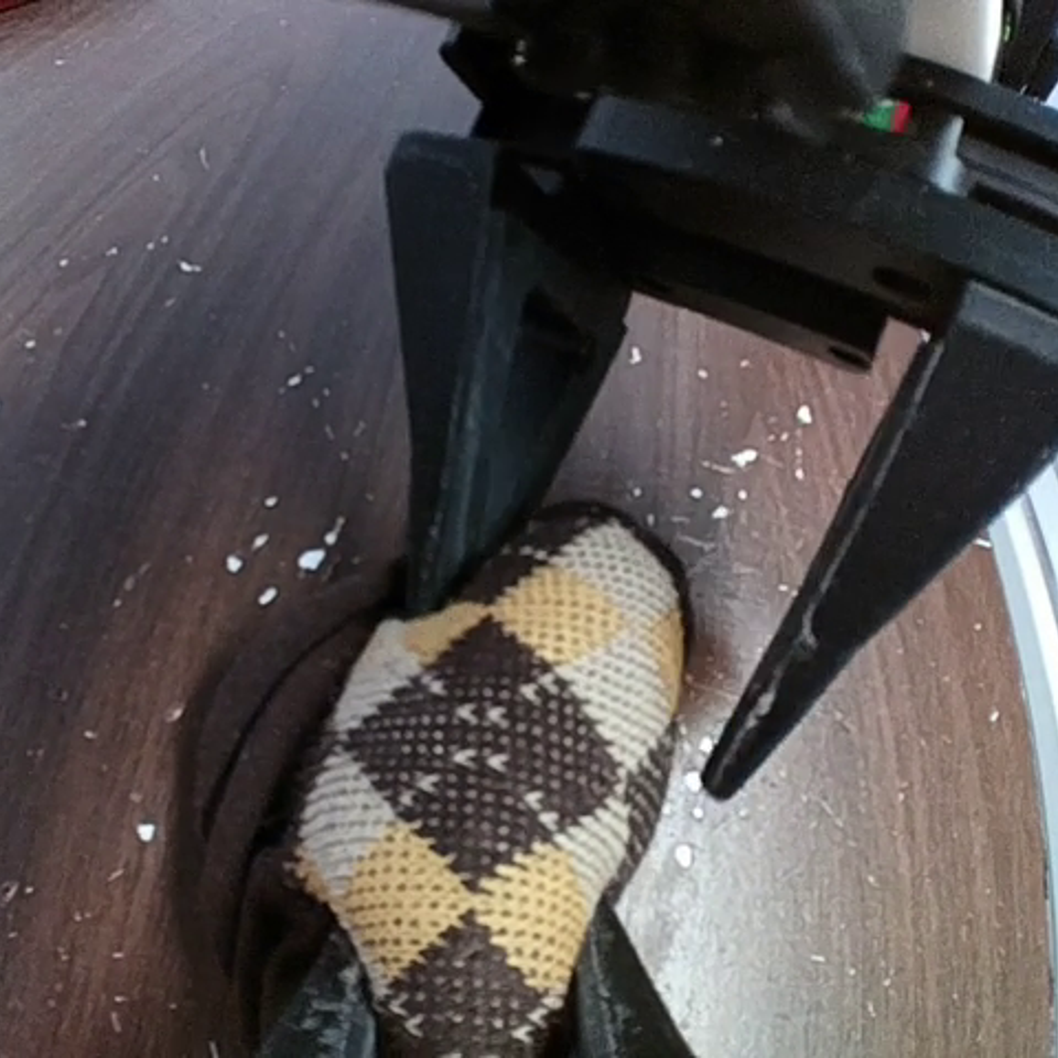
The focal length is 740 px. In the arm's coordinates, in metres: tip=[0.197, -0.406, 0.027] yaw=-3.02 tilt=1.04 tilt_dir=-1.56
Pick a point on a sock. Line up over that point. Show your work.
Sock: at (494, 772)
Where the gripper would land: (477, 928)
Offset right in the image ≈ -0.003 m
Offset up in the image ≈ 0.015 m
Image right, in the arm's axes = (cos(yaw), sin(yaw)) = (cos(-3.02), sin(-3.02)) = (-0.993, -0.121)
Image up, in the arm's axes = (-sin(yaw), cos(yaw)) = (0.121, -0.993)
Move = offset right · image right + offset up · image up = -0.003 · (-0.993, -0.121) + 0.015 · (0.121, -0.993) = (0.005, -0.015) m
Target = tip + move = (0.197, -0.406) + (0.005, -0.015) = (0.202, -0.421) m
Length of the move = √(0.005² + (-0.015)²) = 0.016 m
Lined up before moving (within 0.02 m)? 0.016 < 0.02, so yes
